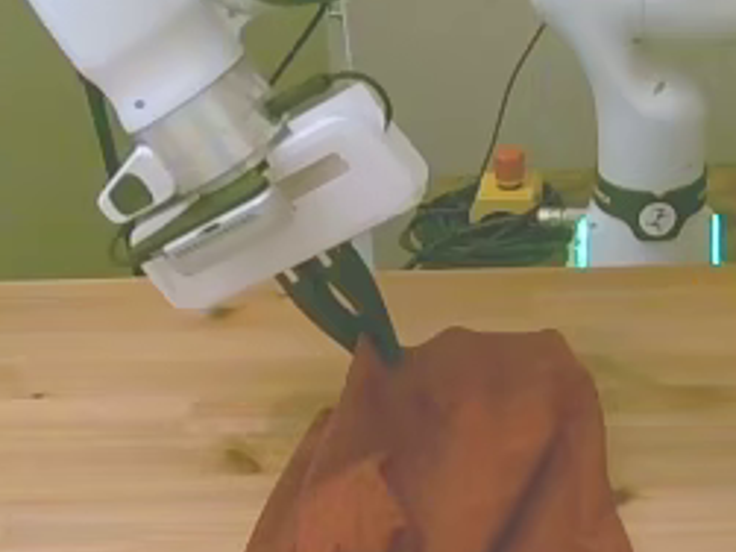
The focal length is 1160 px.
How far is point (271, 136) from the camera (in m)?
0.688
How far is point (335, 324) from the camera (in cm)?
77.0
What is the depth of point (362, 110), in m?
0.682
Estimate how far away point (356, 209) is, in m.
0.707
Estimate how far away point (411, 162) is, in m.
0.699
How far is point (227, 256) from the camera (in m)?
0.743
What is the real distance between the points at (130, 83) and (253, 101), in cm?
7.0
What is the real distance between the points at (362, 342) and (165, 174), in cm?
17.3
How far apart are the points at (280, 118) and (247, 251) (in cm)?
9.1
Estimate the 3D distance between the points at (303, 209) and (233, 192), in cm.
4.4
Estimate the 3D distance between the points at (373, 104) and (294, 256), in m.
0.116
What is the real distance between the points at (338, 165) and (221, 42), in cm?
9.7
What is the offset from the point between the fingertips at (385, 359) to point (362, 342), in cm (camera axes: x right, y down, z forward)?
-1.5, -1.2, -1.2
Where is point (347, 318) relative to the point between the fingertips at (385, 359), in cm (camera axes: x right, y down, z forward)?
-2.4, -2.8, -1.8
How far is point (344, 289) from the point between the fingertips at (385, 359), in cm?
6.7
